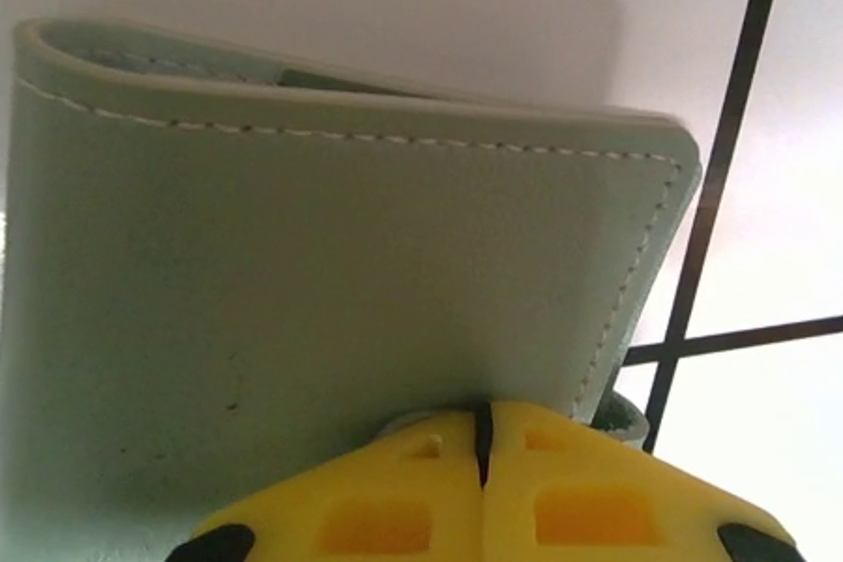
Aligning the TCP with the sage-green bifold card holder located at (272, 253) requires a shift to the left.
